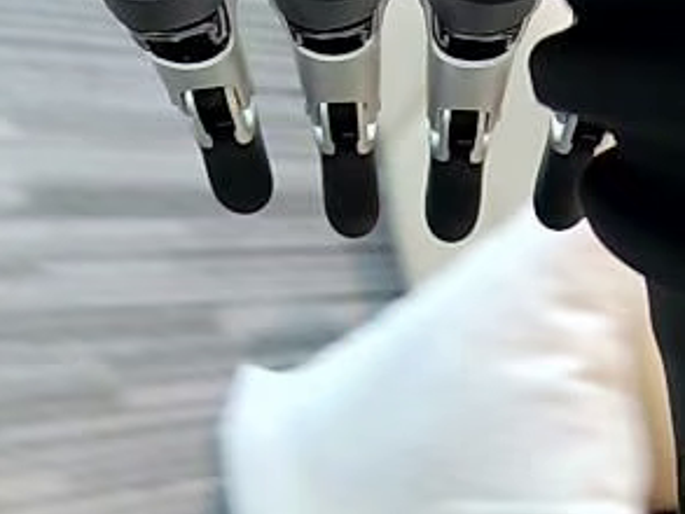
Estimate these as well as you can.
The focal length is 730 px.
Judging by eye, the point at (573,241) is 41.3 cm from the camera.
The point at (134,17) lies at roughly 13.2 cm from the camera.
The point at (599,470) is at a depth of 36.8 cm.
